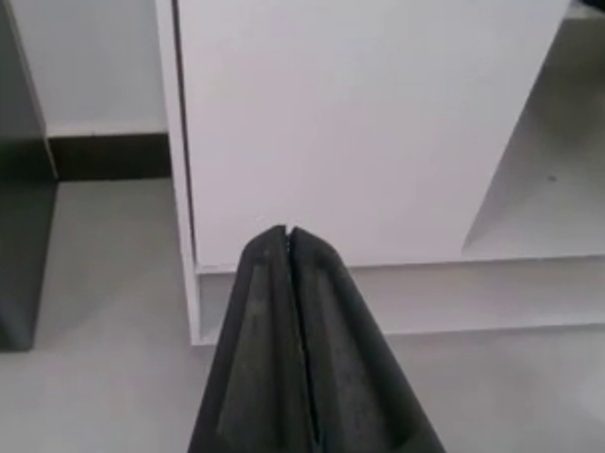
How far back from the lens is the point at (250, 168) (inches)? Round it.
18 in

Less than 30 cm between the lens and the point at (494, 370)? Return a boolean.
false

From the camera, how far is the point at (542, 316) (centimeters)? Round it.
66 cm

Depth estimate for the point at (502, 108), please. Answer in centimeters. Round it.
45 cm

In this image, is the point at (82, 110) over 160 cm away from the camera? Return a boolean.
false

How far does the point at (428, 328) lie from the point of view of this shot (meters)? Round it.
0.65 m

